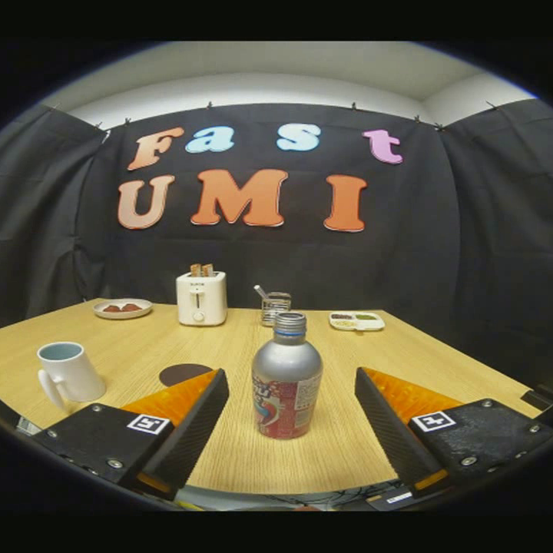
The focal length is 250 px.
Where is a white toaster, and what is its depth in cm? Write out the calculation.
Location: (201, 298)
Opposite edges: (177, 300), (226, 297)
Apparent size = √((226 - 177)² + (300 - 297)²) = 49 px
True size ≈ 13.2 cm
Depth = focal length · true size / apparent size = 250 · 13.2 / 49 = 67.3 cm
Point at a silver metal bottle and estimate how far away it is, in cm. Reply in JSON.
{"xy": [286, 378], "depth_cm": 20.1}
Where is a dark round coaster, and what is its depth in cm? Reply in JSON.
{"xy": [183, 373], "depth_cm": 37.7}
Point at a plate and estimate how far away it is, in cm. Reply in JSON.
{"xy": [123, 309], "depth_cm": 68.8}
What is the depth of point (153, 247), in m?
0.916
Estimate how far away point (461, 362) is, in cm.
38.1
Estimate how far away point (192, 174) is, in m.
0.873
